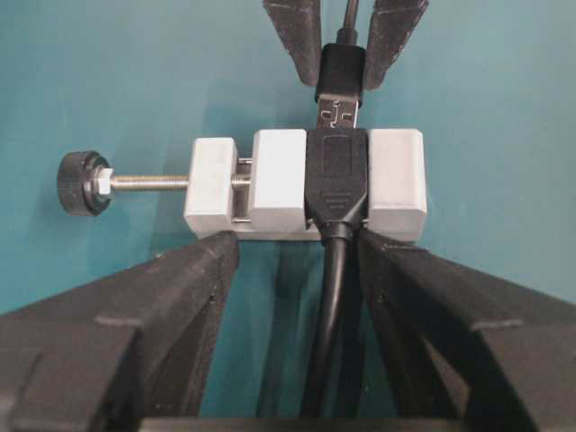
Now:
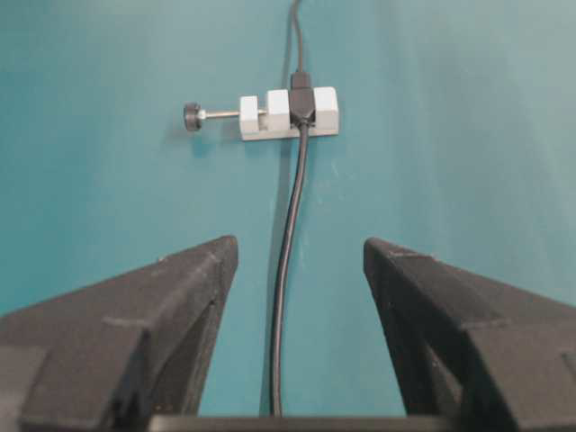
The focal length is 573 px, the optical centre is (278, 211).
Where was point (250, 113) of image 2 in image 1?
[213, 190]
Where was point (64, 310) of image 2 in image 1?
on the gripper
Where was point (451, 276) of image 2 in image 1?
on the gripper
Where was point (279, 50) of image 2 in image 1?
out of view
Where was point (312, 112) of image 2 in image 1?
[361, 205]
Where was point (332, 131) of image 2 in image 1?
[403, 231]
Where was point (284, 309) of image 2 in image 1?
out of view
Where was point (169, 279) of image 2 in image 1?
on the gripper
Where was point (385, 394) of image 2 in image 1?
out of view
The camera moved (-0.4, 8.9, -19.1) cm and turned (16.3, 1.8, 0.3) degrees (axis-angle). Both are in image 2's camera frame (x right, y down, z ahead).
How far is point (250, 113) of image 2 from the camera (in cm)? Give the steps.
Same point in image 1: (213, 190)
Lens distortion: small
Without the rotation = (213, 190) rotated by (-16.3, -1.8, -0.3) degrees = (193, 357)
Shift in y = 357 - 113 = 244 px
Pixels from centre = 357 - 211 = 146 px
Depth = (focal length * move down - pixels from centre * move ahead) / shift = (573 * 8.9 - 146 * (-19.1)) / 244 = (5099.7 - (-2788.6)) / 244 = 7888.3 / 244 = 32.3 cm
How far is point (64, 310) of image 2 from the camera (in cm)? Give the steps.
Same point in image 1: it moves with the camera, so can't triangulate
Depth: about 8.3 cm
